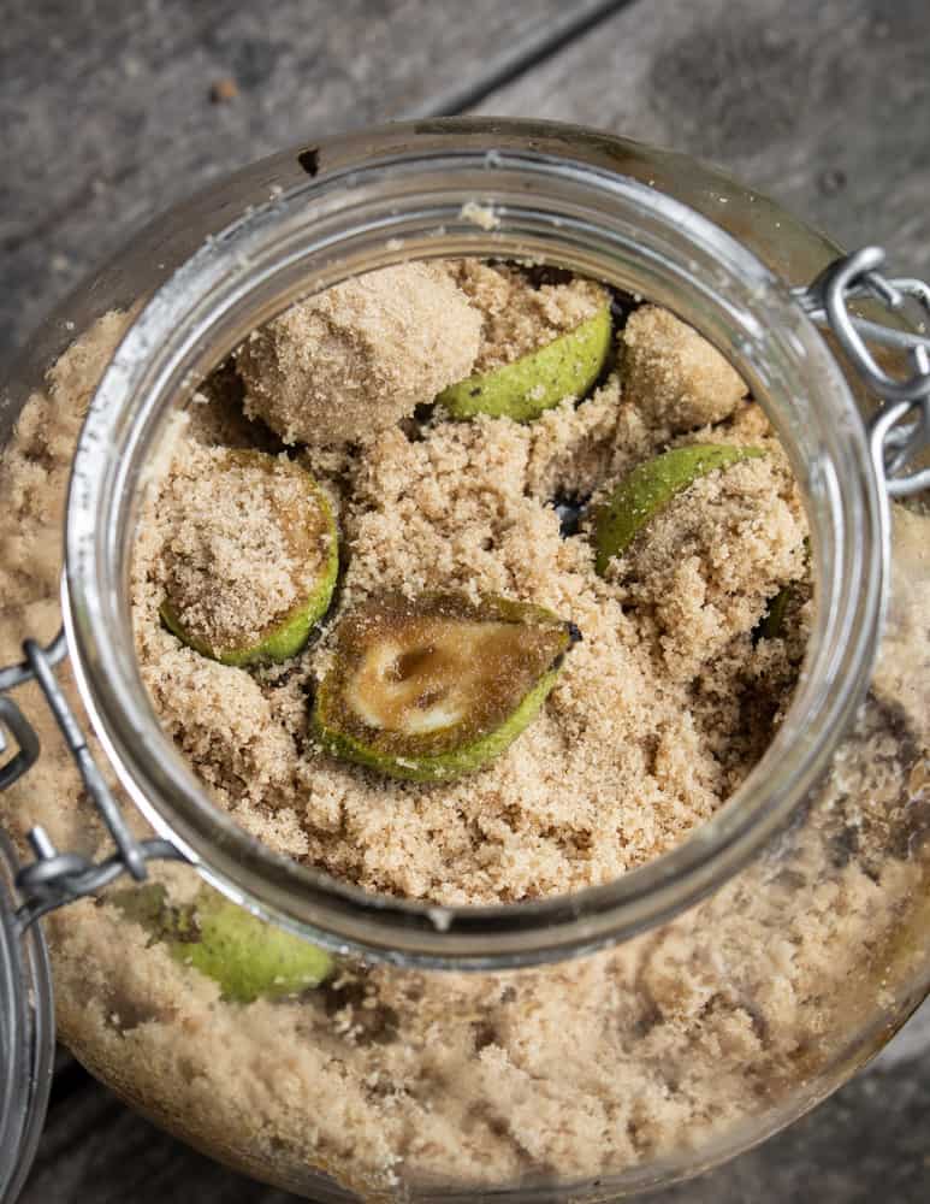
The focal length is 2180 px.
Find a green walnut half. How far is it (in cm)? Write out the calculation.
Pixel: (438, 683)
Edges: (313, 721), (580, 635)
Size in pixels = √((580 - 313)² + (721 - 635)²) = 281 px
True size ≈ 4.0 cm
Distance = focal length · true size / size in pixels = 2180 · 4.0 / 281 = 31.0 cm
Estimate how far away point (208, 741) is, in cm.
31.5
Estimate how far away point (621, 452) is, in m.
0.338
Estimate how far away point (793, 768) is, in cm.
29.3
